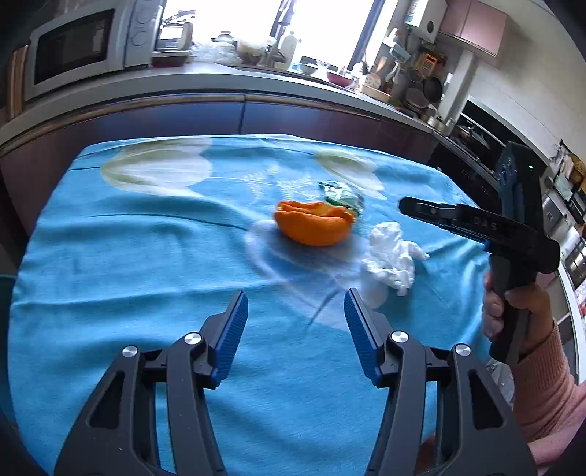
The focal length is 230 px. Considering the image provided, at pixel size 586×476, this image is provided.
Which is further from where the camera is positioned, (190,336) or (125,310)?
(125,310)

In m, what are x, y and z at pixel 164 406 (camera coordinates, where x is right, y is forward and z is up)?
(-0.076, 0.086, -0.098)

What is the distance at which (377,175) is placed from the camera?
1.257 ft

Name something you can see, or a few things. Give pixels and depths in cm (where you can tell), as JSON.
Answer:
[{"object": "clear green-edged wrapper", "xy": [342, 196]}, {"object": "crumpled white tissue", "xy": [392, 256], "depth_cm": 20.9}]

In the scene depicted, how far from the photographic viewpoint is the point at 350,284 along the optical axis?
0.638 feet

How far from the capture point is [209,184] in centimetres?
23.4

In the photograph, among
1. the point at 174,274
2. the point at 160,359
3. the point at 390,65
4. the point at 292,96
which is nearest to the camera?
the point at 160,359

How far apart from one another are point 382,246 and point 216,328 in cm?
18.3

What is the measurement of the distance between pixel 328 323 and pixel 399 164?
0.417 meters

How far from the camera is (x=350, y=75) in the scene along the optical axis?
3.648 ft

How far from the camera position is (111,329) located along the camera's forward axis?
0.335ft

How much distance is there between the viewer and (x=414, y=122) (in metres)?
1.043

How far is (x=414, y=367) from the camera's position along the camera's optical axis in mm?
58

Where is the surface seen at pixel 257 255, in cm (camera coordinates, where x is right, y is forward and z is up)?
(-3.2, 18.7, -1.5)

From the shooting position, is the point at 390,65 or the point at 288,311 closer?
the point at 288,311

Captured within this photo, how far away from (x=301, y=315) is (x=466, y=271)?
10.78 inches

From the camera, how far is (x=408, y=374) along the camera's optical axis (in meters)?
0.055

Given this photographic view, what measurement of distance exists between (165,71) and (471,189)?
1.687 m
